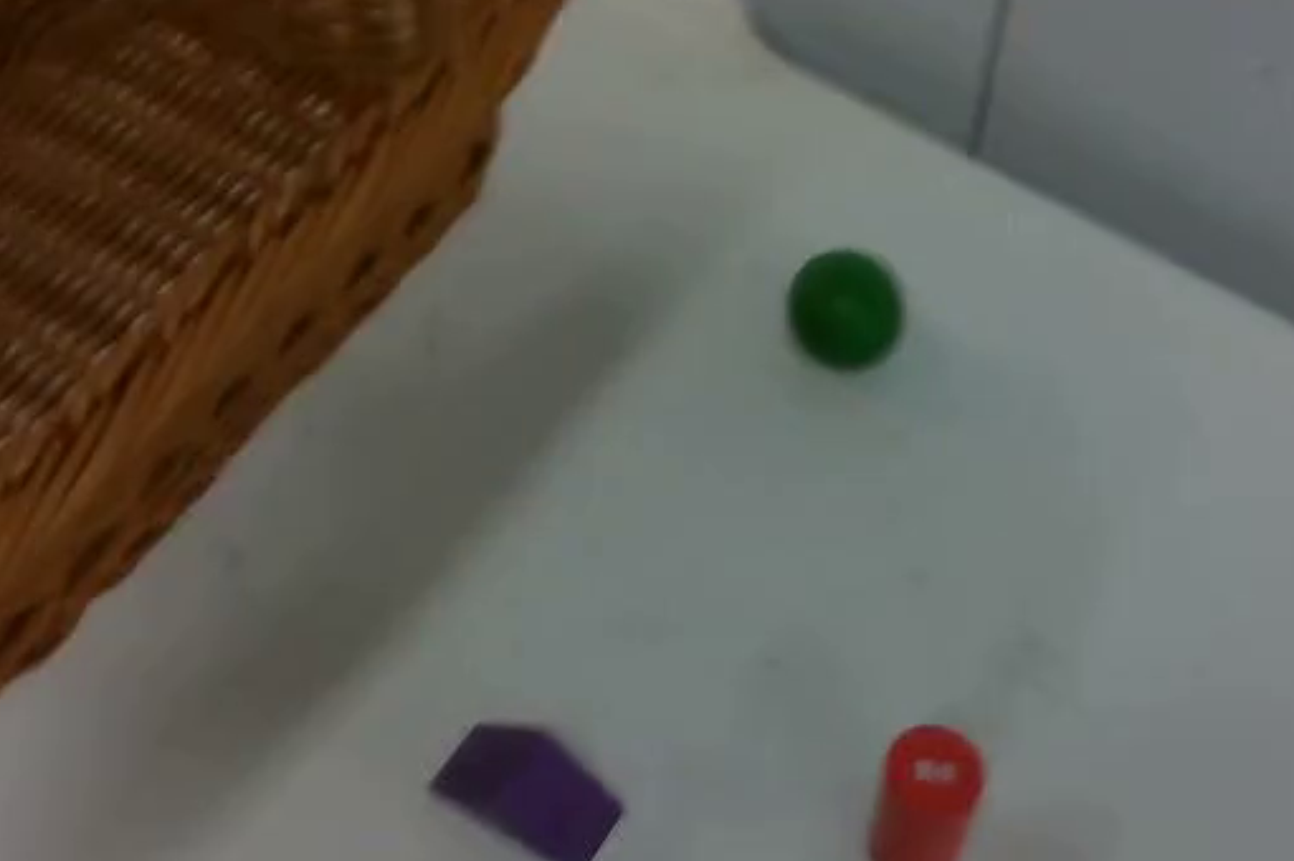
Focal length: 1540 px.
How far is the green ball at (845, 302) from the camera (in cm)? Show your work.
Actual size ≈ 4.3 cm
Edge pixels: (845, 251), (845, 368)
Size in pixels = 368 - 251 = 117 px
Depth = focal length * actual size / size in pixels = 1540 * 4.3 / 117 = 56.6 cm
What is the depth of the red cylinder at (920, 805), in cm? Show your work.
Actual size ≈ 2.9 cm
Edge pixels: (879, 792), (971, 823)
Size in pixels = sqrt((971 - 879)^2 + (823 - 792)^2) = 97 px
Depth = focal length * actual size / size in pixels = 1540 * 2.9 / 97 = 46.0 cm
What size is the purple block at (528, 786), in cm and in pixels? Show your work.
Actual size ≈ 5.7 cm
Edge pixels: (462, 744), (605, 834)
Size in pixels = sqrt((605 - 462)^2 + (834 - 744)^2) = 169 px
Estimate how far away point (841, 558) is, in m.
0.56
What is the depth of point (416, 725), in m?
0.52
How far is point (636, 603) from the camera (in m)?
0.54
